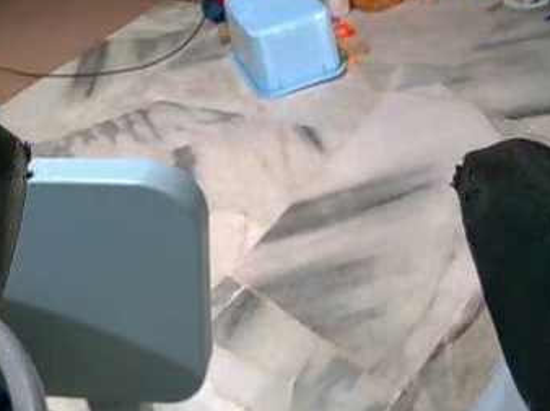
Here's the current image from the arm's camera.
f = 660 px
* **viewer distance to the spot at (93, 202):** 39 cm
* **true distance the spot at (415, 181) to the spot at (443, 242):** 17 cm
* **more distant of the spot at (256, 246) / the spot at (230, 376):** the spot at (256, 246)
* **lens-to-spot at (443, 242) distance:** 122 cm
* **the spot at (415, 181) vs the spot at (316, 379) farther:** the spot at (415, 181)
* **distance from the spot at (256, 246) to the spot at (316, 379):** 30 cm
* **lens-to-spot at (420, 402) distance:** 101 cm
